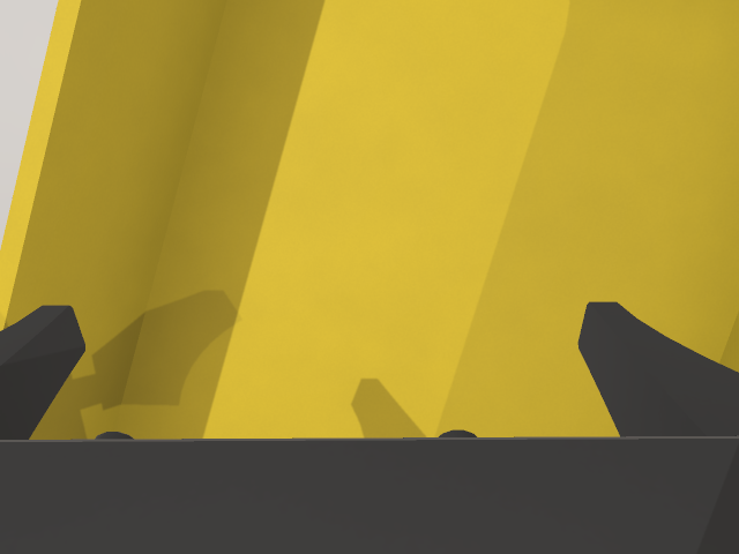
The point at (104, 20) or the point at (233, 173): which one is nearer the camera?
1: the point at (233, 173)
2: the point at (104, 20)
2
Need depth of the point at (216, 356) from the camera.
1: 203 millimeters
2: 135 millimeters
1
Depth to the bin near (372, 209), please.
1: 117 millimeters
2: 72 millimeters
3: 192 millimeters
3
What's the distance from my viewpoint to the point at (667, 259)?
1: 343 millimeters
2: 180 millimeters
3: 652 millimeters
2
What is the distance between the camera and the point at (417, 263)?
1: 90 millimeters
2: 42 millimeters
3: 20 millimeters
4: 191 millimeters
4
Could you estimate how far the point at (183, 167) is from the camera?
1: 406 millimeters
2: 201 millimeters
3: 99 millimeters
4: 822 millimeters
2
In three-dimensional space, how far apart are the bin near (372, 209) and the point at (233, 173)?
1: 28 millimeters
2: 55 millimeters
2
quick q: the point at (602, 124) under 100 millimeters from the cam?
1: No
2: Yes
1
